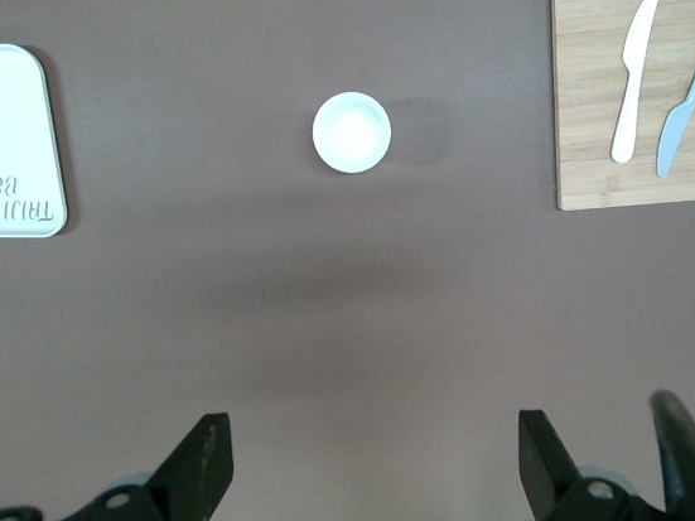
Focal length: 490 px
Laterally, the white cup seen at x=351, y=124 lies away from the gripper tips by 40 mm left.
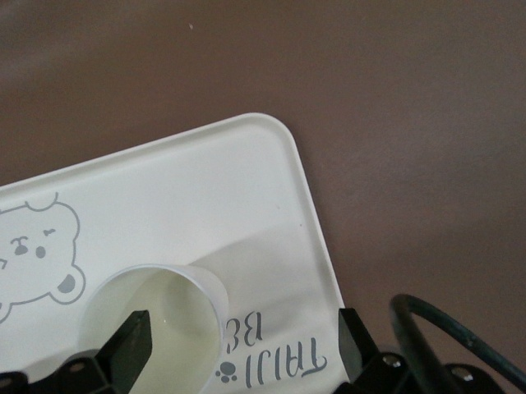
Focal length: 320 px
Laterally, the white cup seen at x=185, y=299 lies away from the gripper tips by 50 mm left.
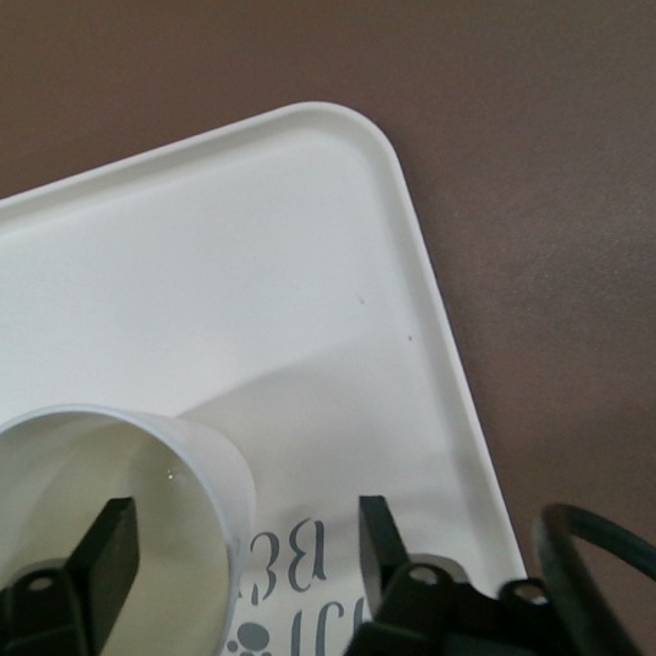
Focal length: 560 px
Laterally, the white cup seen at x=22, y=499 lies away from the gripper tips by 67 mm left.
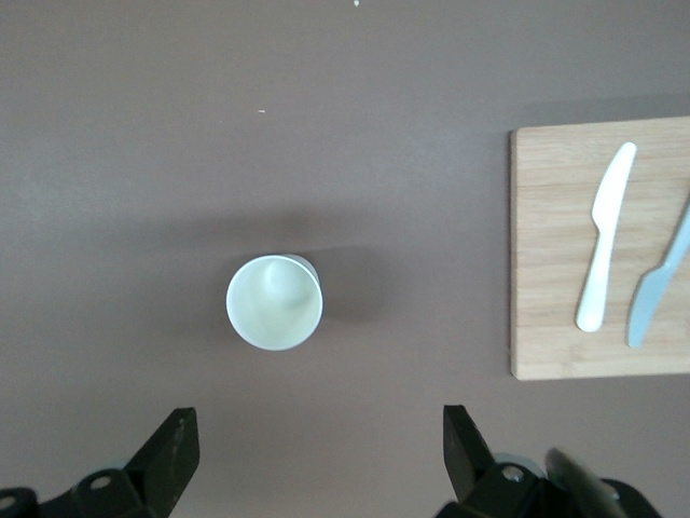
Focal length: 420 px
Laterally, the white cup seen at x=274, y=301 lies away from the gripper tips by 58 mm left.
